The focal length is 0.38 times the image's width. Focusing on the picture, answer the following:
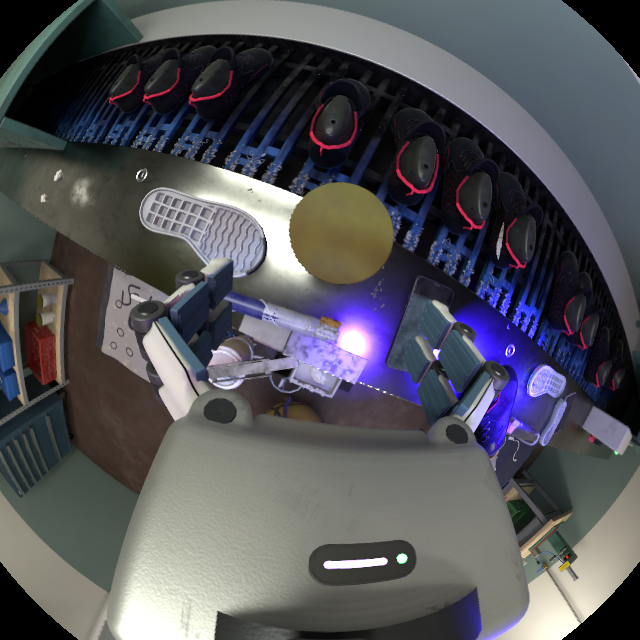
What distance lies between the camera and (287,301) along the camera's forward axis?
1.174 ft

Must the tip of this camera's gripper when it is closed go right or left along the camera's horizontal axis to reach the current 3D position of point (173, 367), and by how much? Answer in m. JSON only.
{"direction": "left", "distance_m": 0.047}

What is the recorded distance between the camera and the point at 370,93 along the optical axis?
314 mm

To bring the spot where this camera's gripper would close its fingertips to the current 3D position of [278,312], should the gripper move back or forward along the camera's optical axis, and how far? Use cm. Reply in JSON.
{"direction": "forward", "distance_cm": 18.6}

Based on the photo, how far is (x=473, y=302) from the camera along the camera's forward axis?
0.368 meters

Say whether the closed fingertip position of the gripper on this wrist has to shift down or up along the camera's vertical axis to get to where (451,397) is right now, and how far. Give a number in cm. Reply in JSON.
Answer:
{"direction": "down", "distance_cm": 4.6}

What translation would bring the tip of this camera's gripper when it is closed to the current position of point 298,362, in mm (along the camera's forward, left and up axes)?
(297, 45, -84)

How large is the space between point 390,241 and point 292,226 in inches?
3.36

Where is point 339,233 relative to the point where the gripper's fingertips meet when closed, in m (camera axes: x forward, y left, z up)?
(0.046, -0.012, 0.069)

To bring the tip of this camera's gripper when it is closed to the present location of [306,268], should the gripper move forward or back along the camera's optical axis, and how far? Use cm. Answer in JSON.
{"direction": "forward", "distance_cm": 5.1}

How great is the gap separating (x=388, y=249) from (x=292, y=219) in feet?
0.283

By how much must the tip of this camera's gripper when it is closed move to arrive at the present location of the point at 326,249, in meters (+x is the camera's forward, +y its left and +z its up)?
(0.048, -0.001, 0.055)

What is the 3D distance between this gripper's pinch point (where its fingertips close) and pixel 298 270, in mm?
215

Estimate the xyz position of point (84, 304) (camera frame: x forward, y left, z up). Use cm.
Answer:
(106.8, 157.8, 10.4)

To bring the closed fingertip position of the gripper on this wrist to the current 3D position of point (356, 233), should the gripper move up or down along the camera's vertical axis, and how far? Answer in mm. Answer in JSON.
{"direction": "up", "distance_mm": 69}

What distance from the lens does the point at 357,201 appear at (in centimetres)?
19.0

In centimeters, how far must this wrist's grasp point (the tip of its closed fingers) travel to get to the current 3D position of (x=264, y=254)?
21.3

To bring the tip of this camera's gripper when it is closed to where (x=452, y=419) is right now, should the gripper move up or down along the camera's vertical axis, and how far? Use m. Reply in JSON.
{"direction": "down", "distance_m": 0.034}

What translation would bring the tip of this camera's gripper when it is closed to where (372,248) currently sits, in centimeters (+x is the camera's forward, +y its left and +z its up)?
(4.9, -4.0, 5.7)

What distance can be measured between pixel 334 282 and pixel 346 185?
0.285 feet
